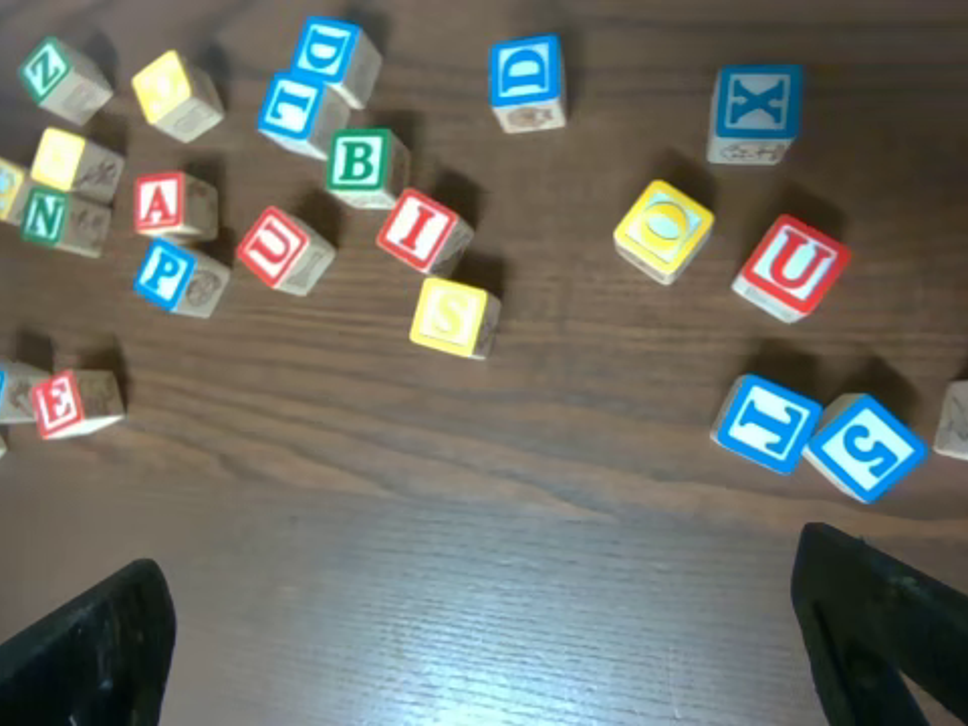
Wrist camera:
Input: In the picture, is moving to the blue-edged block near (864, 452) from the centre a move towards or away from the left edge?
Output: away from
Input: Is it false that the blue-edged block near (864, 452) sits left of the photo's centre?
Output: yes
Input: Gust hitting the yellow cube near (662, 232) on its centre-facing side: would it move left or right in the photo?
Output: right
Input: If someone said the camera shows the yellow cube near (662, 232) on the gripper's right, would you agree or disagree?
Output: agree
